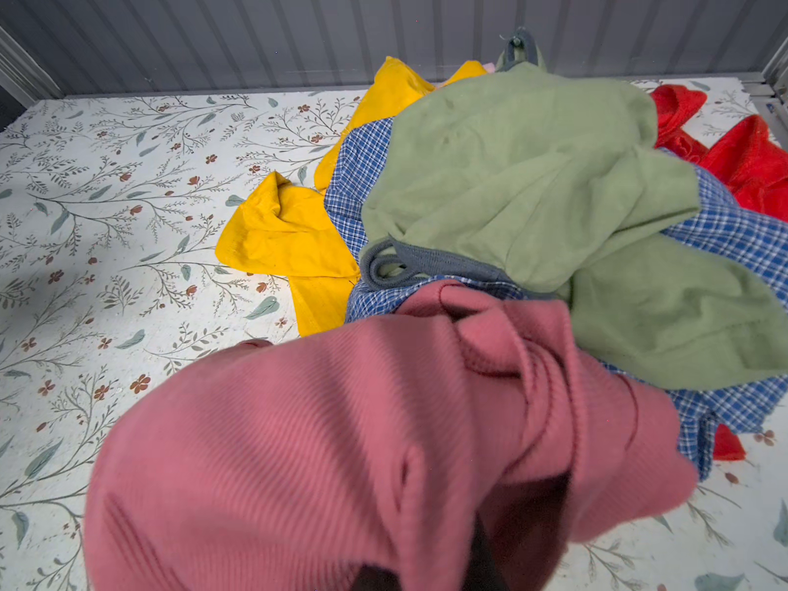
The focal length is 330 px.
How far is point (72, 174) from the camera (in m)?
0.463
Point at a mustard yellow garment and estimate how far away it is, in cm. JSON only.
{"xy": [278, 237], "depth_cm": 35.2}
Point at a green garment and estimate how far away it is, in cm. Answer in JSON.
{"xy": [528, 181], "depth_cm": 20.1}
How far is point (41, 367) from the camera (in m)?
0.321
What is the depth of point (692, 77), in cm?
47.5
